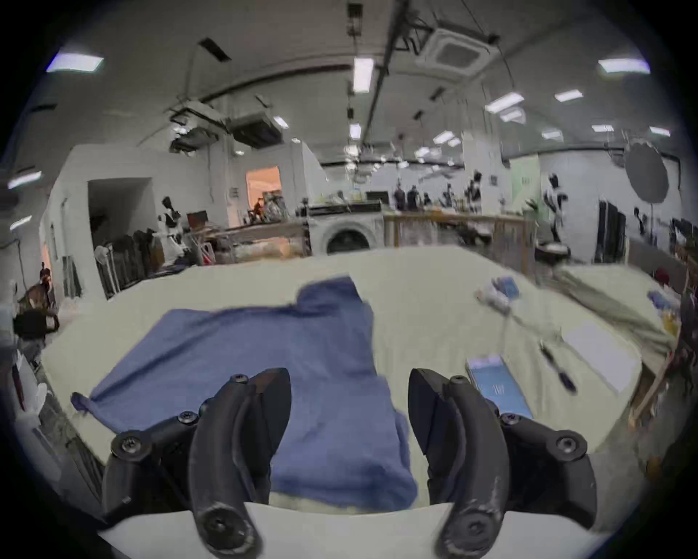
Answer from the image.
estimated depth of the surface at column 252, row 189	229.8 in
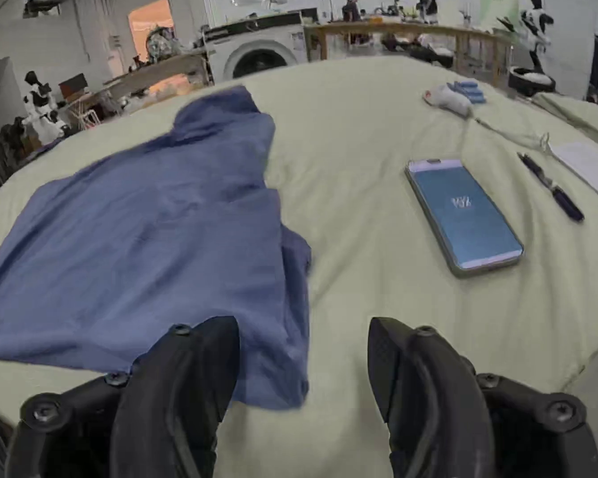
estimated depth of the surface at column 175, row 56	49.5 in
